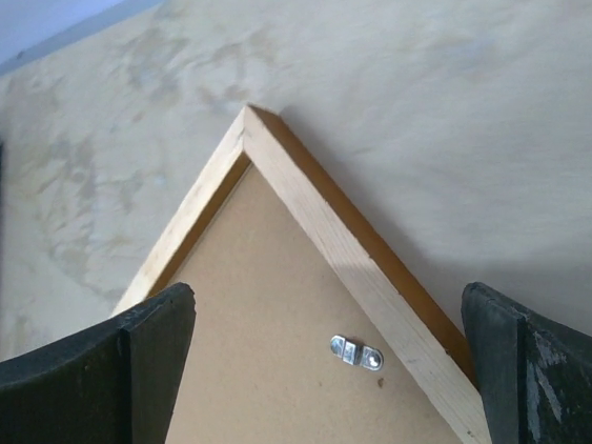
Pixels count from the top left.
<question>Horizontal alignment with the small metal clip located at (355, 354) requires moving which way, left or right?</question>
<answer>right</answer>
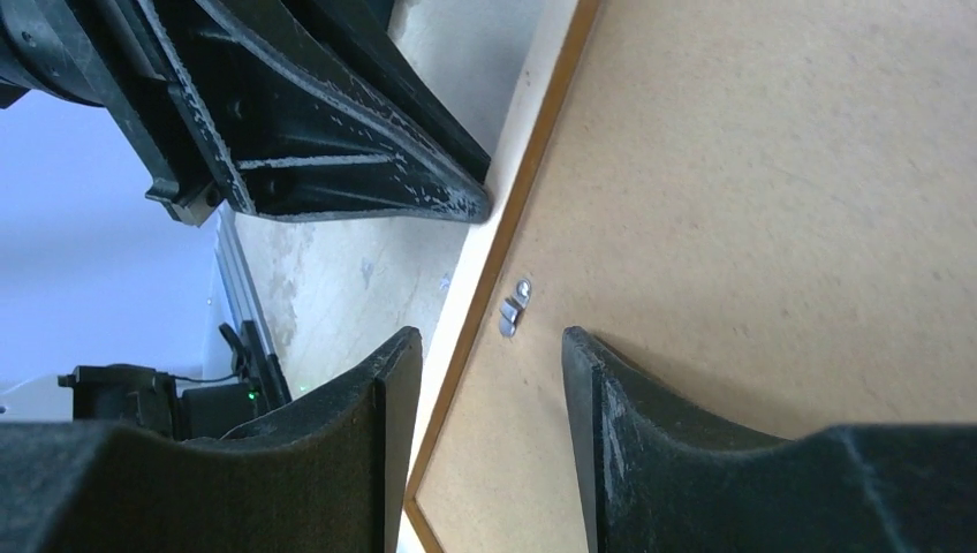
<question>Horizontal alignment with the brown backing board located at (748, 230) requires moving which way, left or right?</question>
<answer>right</answer>
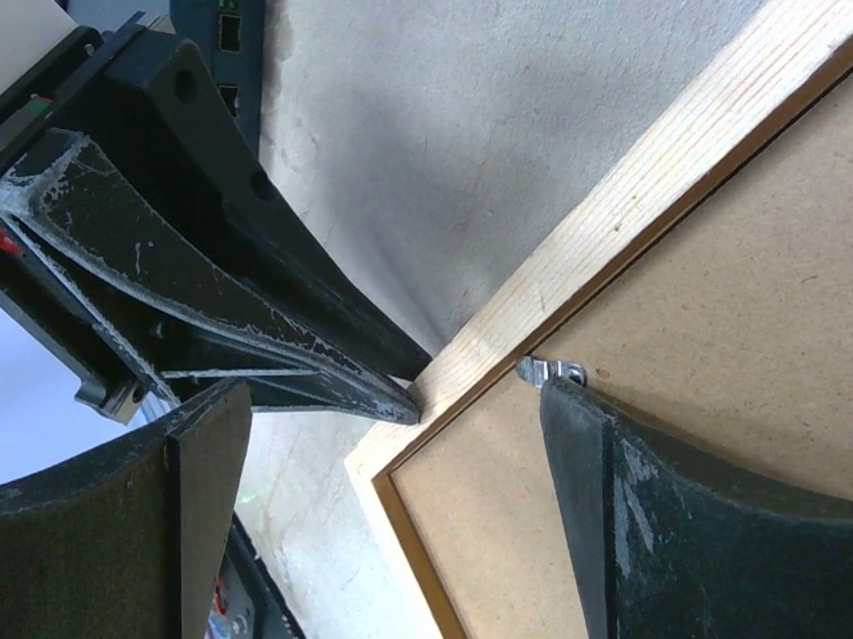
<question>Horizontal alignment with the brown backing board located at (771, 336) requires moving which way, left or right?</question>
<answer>right</answer>
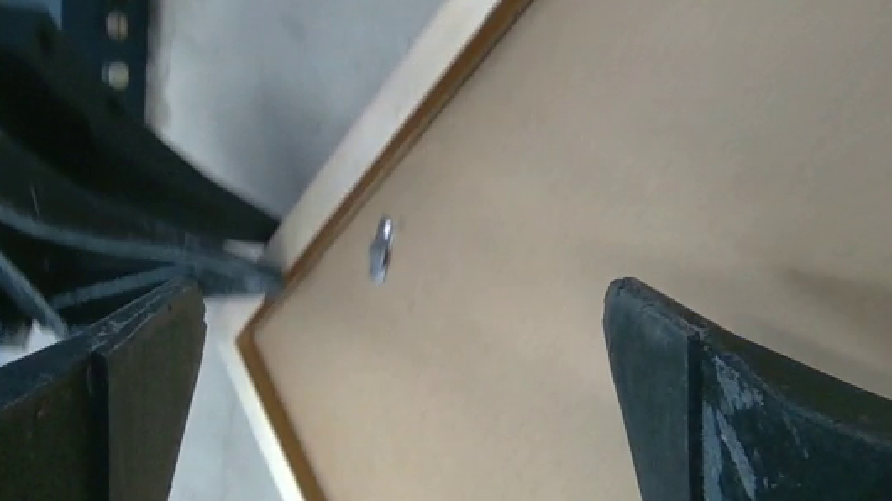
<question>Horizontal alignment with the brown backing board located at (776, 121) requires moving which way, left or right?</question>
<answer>right</answer>
